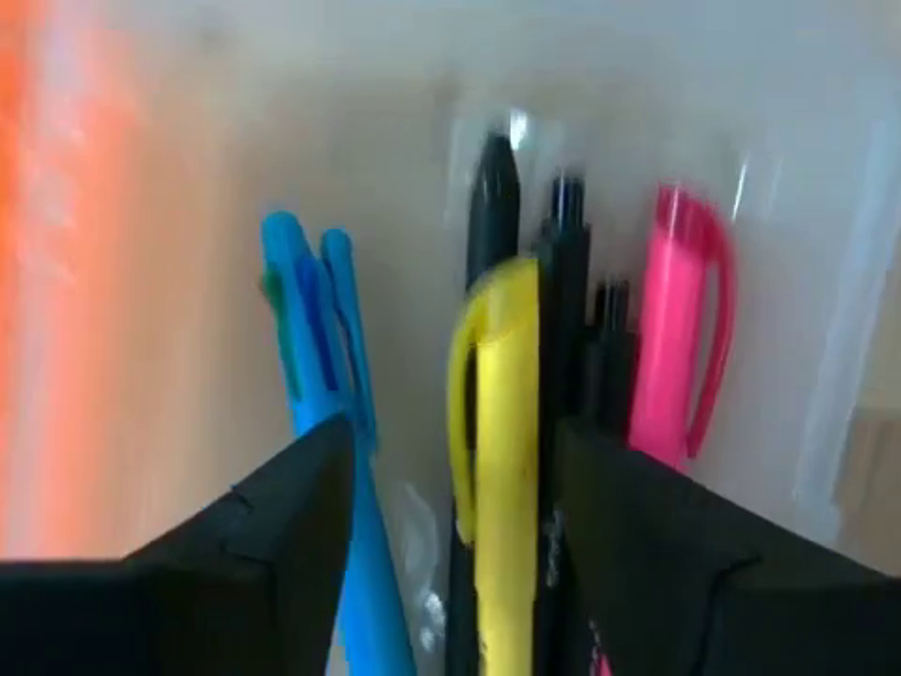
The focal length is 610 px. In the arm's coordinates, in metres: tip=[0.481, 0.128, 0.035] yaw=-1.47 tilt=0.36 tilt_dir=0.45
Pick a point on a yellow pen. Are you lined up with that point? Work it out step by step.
Yellow pen: at (500, 322)
Spot straight below the gripper: (465, 449)
Offset right in the image ≈ 0.005 m
Offset up in the image ≈ 0.023 m
Image right, in the arm's axes = (cos(yaw), sin(yaw)) = (cos(-1.47), sin(-1.47)) = (0.101, -0.995)
Image up, in the arm's axes = (-sin(yaw), cos(yaw)) = (0.995, 0.101)
Move = offset right * image right + offset up * image up = 0.005 * (0.101, -0.995) + 0.023 * (0.995, 0.101) = (0.023, -0.003) m
Goal = tip + move = (0.481, 0.128) + (0.023, -0.003) = (0.504, 0.125) m
Distance to move = sqrt(0.023^2 + (-0.003)^2) = 0.023 m
Lined up (within 0.02 m)? 0.023 >= 0.02, so no
